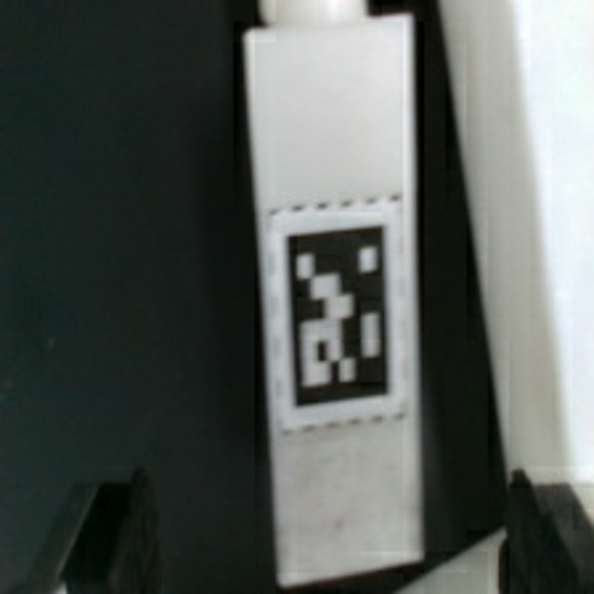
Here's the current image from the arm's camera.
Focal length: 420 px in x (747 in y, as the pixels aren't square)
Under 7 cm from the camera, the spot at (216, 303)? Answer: no
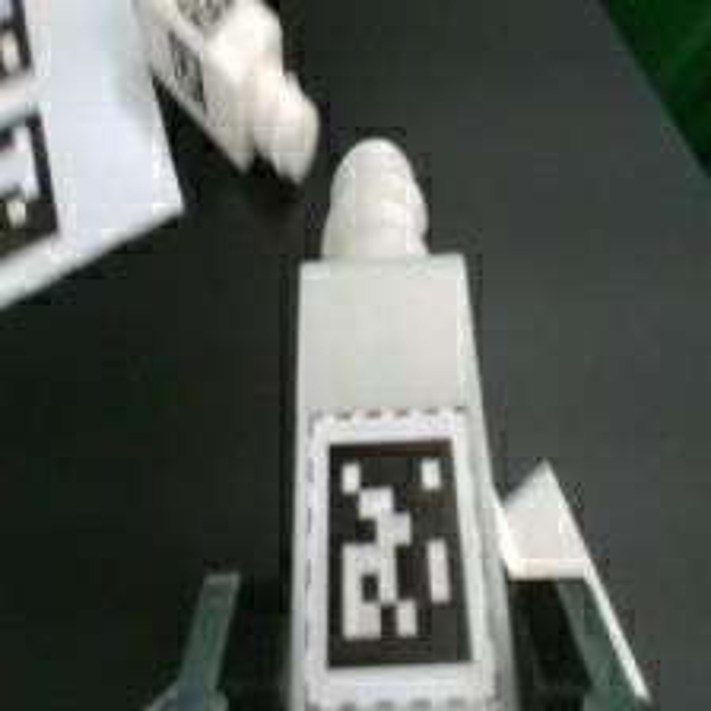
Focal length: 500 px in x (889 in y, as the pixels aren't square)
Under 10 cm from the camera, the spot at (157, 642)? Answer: no
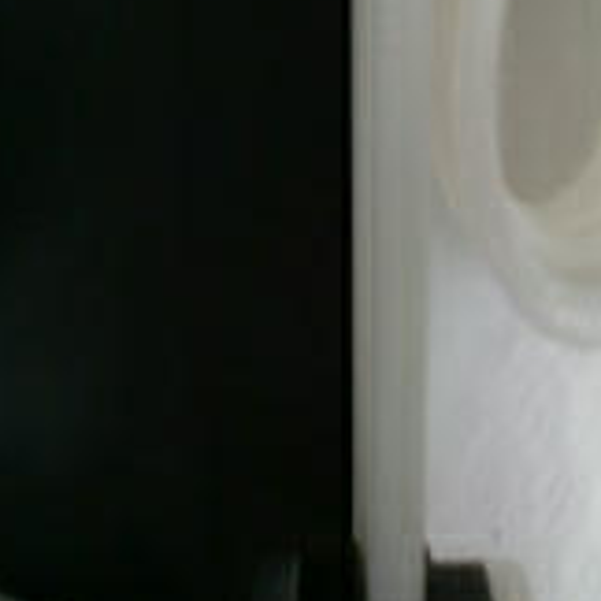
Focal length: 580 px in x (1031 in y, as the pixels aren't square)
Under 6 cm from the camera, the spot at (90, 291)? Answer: no
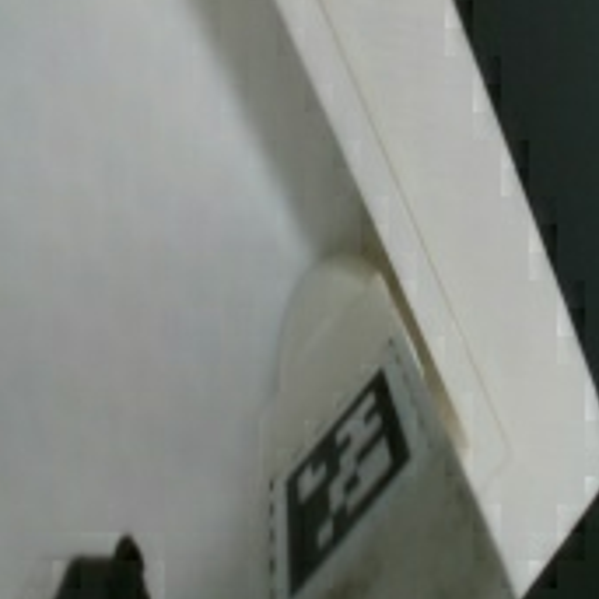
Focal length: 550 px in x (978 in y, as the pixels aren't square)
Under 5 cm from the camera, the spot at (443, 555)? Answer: no
